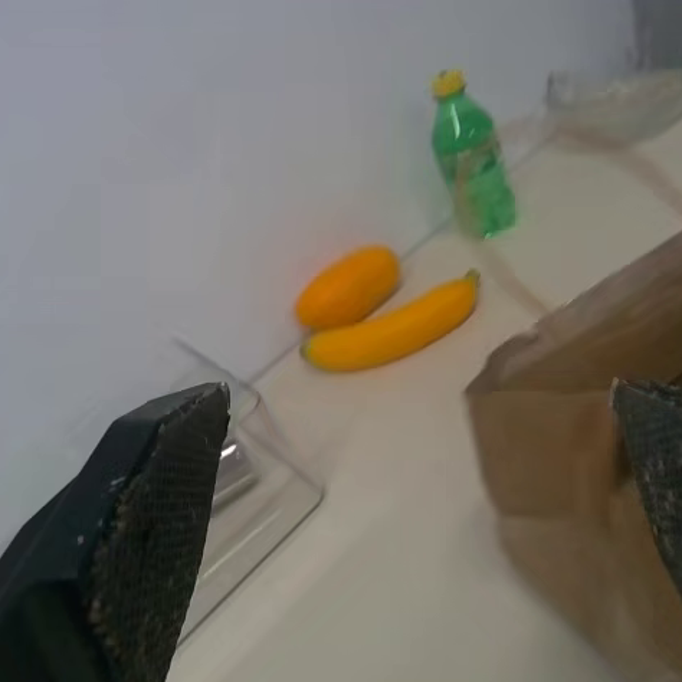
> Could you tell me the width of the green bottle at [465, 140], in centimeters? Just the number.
6.2
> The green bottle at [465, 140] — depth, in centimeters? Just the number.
53.8
